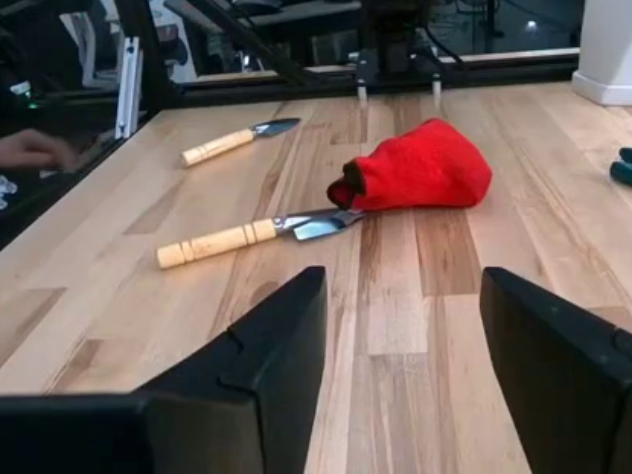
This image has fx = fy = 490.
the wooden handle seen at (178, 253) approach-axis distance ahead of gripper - 25 cm
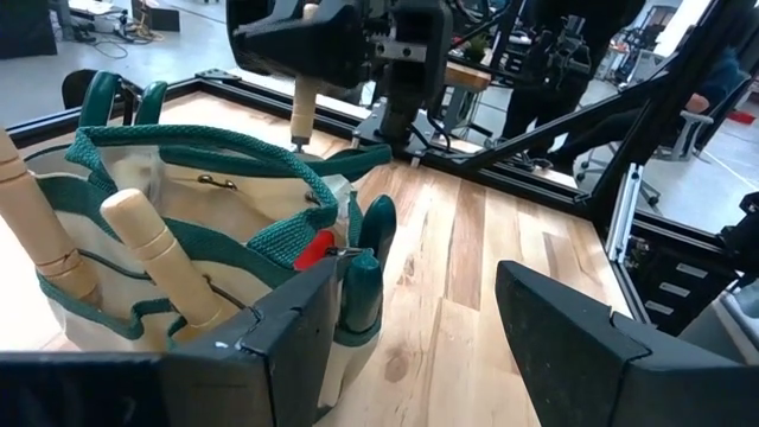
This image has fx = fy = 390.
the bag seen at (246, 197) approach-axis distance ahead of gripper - 7 cm
